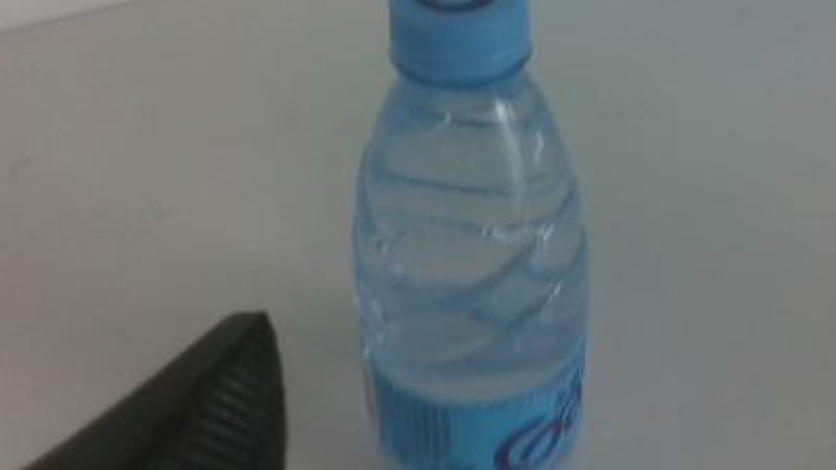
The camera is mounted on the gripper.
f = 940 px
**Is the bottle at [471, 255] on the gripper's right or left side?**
left

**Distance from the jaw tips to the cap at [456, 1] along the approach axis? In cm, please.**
approximately 11.3 cm

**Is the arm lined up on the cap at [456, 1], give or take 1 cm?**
no

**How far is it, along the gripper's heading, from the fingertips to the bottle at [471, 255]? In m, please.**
approximately 0.107 m

